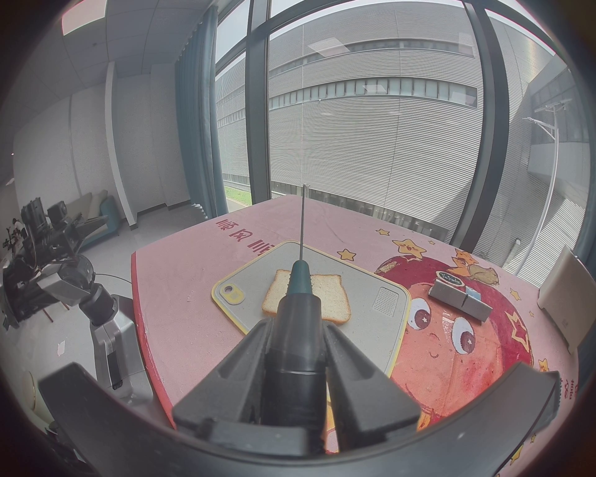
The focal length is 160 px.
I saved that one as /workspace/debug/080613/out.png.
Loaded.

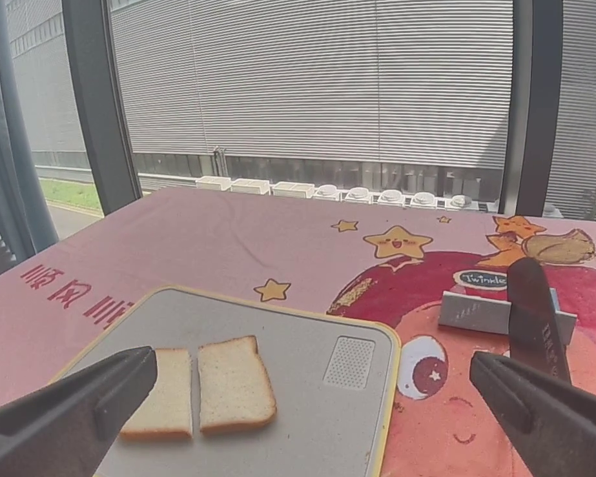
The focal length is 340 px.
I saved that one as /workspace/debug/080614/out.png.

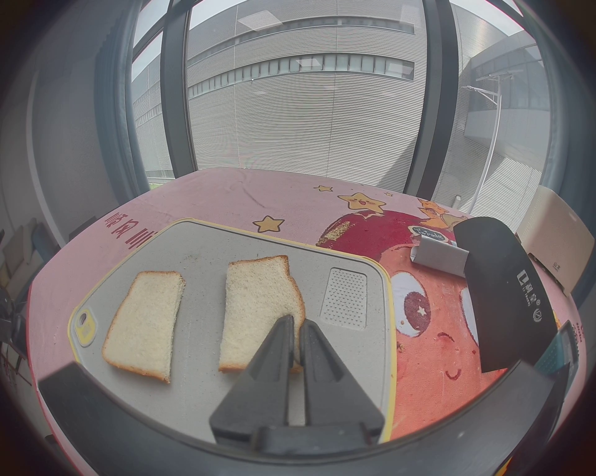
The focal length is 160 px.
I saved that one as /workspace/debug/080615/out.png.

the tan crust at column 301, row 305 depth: 93 millimetres.
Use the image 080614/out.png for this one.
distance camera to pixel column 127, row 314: 317 millimetres.
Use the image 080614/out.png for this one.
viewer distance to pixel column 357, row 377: 239 millimetres.
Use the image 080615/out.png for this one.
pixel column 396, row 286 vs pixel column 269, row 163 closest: Pixel column 396, row 286.
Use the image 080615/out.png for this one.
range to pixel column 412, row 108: 458 millimetres.
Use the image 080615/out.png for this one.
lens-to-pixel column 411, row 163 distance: 582 millimetres.
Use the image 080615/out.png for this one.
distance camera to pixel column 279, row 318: 88 millimetres.
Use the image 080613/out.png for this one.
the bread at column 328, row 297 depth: 205 millimetres.
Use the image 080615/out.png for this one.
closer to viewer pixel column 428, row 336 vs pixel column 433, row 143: Pixel column 428, row 336.
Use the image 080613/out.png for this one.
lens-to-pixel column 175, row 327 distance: 166 millimetres.
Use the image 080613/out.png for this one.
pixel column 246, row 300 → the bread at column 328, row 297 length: 111 millimetres.
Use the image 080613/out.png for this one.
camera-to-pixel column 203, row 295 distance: 218 millimetres.
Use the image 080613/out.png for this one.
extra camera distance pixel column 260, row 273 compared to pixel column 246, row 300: 46 millimetres.
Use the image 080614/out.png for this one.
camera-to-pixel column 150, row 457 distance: 190 millimetres.
